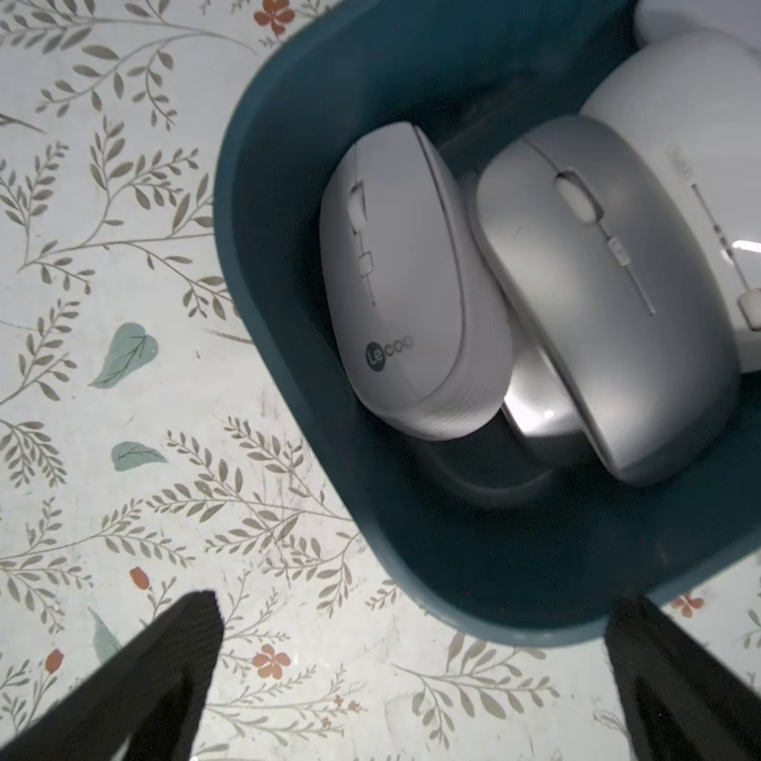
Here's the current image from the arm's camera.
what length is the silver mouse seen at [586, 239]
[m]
around 0.107 meters
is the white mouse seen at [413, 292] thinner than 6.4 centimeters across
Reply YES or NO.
YES
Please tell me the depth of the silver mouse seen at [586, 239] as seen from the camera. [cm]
The silver mouse seen at [586, 239] sits about 11.8 centimeters away.
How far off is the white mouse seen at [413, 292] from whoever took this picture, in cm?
Around 12.2 centimeters.
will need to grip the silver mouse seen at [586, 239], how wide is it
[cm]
5.7 centimeters wide.
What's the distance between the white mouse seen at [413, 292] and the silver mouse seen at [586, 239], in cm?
approx 5.0 centimeters
